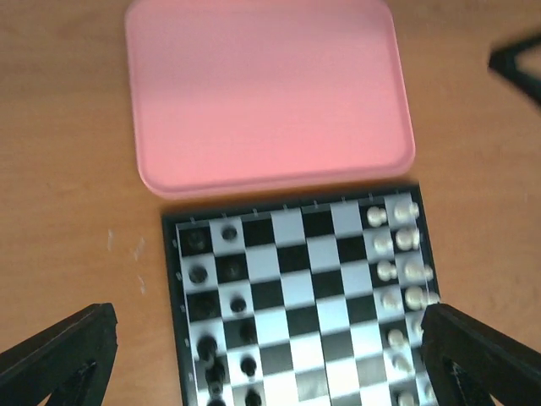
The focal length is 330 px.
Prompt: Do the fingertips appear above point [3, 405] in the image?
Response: Yes.

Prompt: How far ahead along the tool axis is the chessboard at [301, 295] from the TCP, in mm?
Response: Approx. 194 mm.

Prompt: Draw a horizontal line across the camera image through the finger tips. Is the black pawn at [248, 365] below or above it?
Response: In the camera image, the black pawn at [248, 365] is below the finger tips.

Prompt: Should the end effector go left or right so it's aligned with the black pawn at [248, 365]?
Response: Looks like left.

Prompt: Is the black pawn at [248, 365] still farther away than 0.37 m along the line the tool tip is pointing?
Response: no

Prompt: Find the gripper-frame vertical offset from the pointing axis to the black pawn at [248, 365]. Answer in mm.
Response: Move the gripper 203 mm down.

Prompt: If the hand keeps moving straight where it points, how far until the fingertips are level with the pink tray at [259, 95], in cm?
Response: I'd say 31.4 cm.

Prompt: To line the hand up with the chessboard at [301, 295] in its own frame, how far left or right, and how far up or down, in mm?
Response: Go 32 mm right and 153 mm down.

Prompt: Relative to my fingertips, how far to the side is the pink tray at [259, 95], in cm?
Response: About 1.1 cm left.

